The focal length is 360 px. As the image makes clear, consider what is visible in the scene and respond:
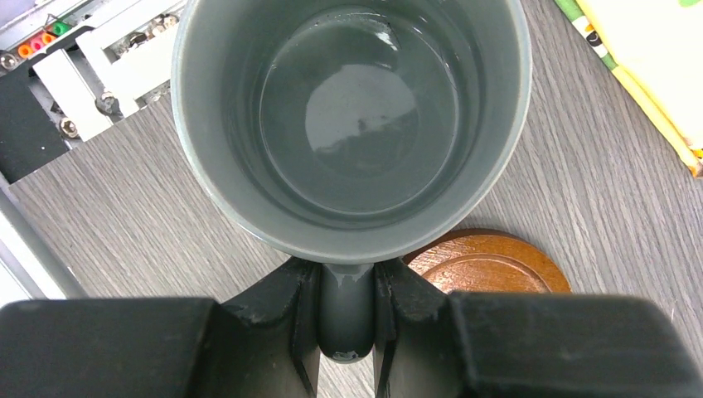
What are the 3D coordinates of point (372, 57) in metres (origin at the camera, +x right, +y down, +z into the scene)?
(0.008, -0.053, 0.132)

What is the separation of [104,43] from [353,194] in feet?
0.552

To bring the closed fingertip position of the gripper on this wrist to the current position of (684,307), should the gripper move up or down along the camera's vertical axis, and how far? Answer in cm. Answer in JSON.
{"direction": "down", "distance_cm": 4.3}

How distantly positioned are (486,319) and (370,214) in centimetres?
9.7

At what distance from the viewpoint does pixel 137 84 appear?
196mm

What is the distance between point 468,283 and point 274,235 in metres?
0.130

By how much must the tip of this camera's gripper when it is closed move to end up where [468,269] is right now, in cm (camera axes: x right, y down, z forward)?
(6.4, 1.8, 3.8)

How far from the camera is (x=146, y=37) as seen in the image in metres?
0.193

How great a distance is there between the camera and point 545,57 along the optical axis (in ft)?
0.566

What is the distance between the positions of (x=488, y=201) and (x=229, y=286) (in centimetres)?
15.2

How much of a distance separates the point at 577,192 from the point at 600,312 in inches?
7.15

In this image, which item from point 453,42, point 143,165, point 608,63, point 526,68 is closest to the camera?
point 526,68

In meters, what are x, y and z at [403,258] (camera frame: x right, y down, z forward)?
(0.029, 0.031, 0.197)

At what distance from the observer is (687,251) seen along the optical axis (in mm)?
194

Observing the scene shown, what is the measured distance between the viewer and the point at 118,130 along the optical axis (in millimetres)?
185

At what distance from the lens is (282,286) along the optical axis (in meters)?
0.090

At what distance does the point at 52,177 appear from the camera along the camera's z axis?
0.627 feet

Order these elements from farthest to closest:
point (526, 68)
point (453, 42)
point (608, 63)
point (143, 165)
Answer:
point (143, 165)
point (608, 63)
point (453, 42)
point (526, 68)

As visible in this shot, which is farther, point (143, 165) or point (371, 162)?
point (143, 165)

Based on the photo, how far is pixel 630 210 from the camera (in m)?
0.189

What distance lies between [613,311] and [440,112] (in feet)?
0.347

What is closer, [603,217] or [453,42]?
[453,42]

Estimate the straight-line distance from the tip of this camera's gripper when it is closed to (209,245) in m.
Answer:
0.091

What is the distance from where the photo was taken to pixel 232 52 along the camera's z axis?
0.105 metres

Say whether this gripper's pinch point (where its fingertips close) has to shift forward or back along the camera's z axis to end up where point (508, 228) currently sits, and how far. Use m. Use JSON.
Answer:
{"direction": "forward", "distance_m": 0.044}

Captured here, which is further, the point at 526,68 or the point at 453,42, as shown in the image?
the point at 453,42

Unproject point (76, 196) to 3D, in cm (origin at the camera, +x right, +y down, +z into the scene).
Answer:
(-15.0, -0.3, 19.4)
